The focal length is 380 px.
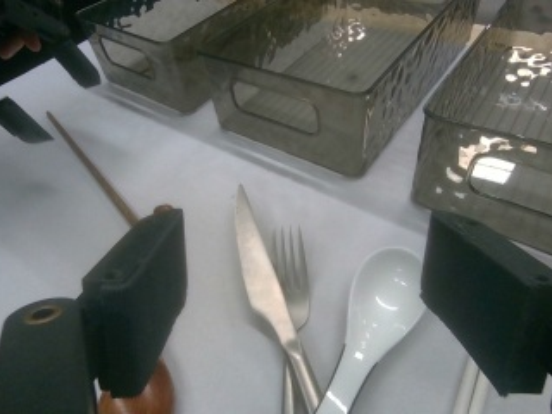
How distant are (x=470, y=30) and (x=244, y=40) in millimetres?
241

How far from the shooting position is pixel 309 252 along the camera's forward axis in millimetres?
254

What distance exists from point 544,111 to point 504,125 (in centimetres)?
4.0

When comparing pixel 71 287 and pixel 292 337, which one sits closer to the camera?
pixel 292 337

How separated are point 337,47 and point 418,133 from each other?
17.2cm

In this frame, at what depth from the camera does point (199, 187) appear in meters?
0.309

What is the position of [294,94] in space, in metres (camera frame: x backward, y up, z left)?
(-0.264, 0.079, -0.013)

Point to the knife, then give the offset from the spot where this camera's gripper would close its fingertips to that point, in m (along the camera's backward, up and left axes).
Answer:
(263, 278), offset (-0.115, -0.037, 0.015)

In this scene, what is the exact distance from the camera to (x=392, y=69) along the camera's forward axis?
254mm

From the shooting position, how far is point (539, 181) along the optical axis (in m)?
0.249

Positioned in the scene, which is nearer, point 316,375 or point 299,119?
point 316,375

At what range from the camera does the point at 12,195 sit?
32.9 centimetres

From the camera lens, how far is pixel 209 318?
230mm

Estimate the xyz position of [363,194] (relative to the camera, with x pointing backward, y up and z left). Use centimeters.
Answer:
(-28.2, 1.0, -6.5)

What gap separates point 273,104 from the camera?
0.987 ft

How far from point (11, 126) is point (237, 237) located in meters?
0.188

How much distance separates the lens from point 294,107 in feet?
0.966
